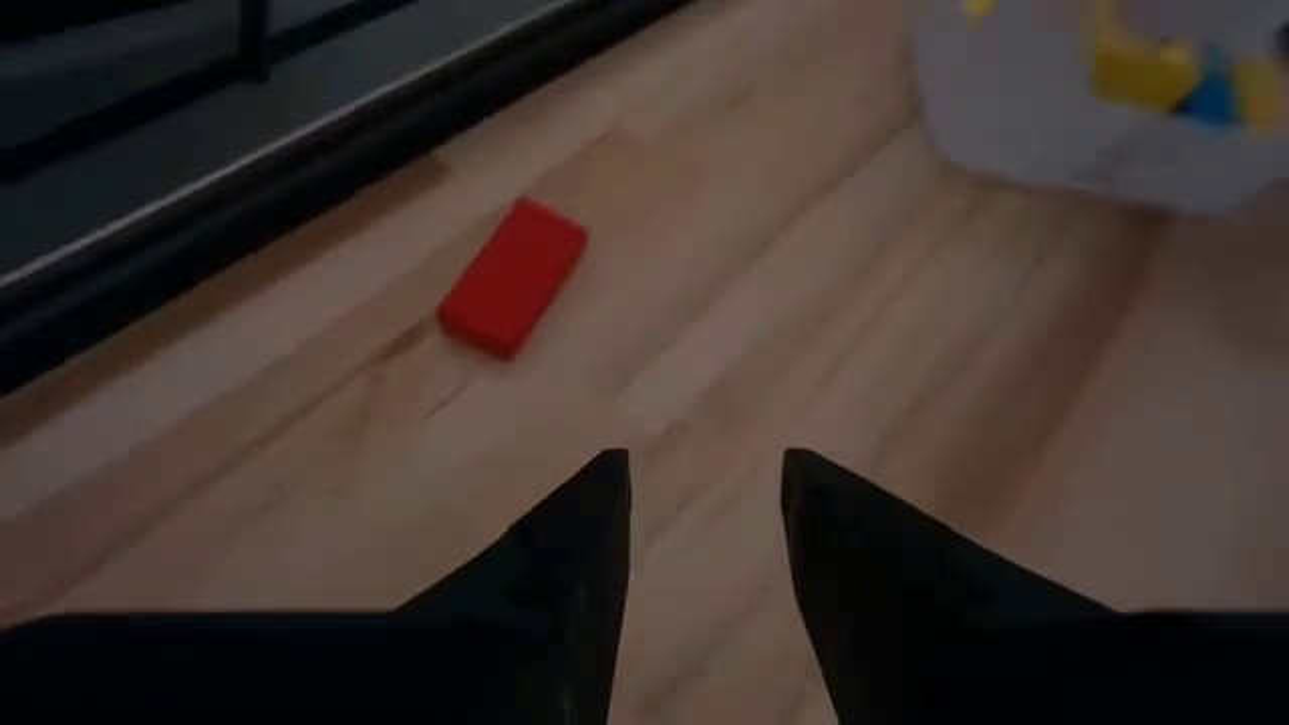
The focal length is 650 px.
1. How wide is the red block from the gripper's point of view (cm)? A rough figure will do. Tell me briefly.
The red block is approximately 3 cm in width.
